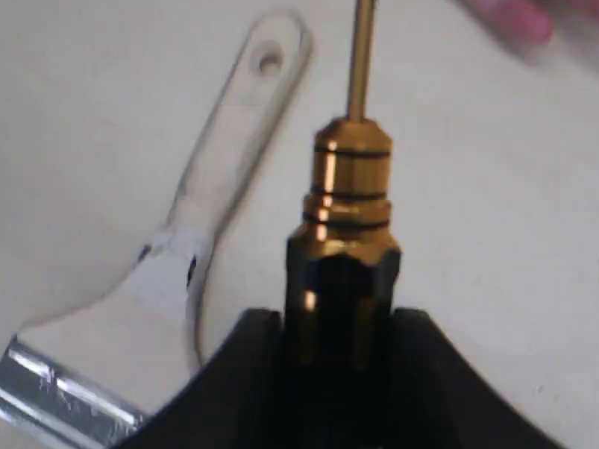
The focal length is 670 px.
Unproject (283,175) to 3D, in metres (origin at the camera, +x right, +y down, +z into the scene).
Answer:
(-0.007, -0.020, 0.275)

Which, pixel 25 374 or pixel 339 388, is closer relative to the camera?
pixel 339 388

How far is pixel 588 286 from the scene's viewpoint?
24.6 centimetres

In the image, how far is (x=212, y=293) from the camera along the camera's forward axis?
27.3cm

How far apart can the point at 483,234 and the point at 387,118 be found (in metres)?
0.060

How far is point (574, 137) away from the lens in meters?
0.255

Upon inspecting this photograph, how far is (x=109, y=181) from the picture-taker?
0.289m

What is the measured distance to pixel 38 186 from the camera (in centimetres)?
29.5

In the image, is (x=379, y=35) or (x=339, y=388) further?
(x=379, y=35)

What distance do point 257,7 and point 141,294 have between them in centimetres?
13.2

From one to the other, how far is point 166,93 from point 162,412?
8.95 inches

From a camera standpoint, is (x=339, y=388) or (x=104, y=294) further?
(x=104, y=294)

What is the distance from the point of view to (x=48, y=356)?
0.920 ft

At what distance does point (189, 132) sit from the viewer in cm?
28.6

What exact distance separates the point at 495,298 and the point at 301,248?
0.555 feet

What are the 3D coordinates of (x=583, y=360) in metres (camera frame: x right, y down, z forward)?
(0.104, 0.050, 0.243)

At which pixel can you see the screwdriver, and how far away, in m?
[351, 186], 0.100 m

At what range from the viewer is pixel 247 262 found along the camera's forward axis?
272 mm
